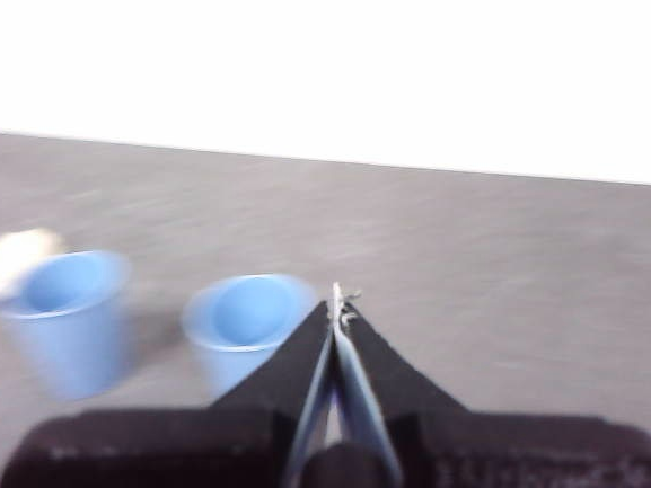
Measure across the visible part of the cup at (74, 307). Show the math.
Real size ≈ 12.3 cm
Endpoints: (45, 260), (119, 378)
Apparent size = √((119 - 45)² + (378 - 260)²) = 139 px
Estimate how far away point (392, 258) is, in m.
0.606
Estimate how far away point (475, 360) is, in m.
0.472
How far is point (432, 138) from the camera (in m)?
0.787
